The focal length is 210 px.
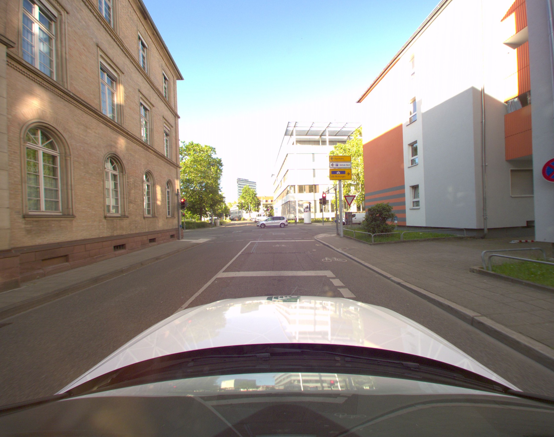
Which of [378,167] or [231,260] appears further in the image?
[378,167]

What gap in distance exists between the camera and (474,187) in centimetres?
978

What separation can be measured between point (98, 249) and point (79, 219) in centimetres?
136

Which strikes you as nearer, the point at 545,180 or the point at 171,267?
the point at 545,180

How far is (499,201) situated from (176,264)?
48.2ft

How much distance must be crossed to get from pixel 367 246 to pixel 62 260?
37.7 feet

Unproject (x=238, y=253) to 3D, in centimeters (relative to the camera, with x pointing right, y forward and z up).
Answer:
(-192, 936, -160)

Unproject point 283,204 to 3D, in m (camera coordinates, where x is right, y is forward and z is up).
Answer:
(0.70, 61.62, 3.89)

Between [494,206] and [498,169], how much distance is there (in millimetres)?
1778

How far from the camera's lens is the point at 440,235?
1020 cm

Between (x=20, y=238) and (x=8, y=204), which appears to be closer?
(x=8, y=204)

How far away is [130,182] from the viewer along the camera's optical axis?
10.5 m

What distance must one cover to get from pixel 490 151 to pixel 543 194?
601cm

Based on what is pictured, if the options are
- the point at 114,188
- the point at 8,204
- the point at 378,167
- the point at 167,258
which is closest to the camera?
the point at 8,204

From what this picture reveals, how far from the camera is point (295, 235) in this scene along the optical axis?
17243 mm

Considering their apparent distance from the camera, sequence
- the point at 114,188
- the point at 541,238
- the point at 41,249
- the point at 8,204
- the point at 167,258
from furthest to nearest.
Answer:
the point at 114,188 > the point at 167,258 > the point at 41,249 > the point at 541,238 > the point at 8,204

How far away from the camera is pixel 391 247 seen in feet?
29.4

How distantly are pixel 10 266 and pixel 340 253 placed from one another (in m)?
9.80

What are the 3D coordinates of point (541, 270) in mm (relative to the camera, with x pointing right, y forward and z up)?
(5341, 4246, -1079)

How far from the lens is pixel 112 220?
359 inches

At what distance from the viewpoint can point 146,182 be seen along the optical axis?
12.5 metres

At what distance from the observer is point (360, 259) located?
284 inches

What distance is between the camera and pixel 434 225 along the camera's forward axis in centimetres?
1209
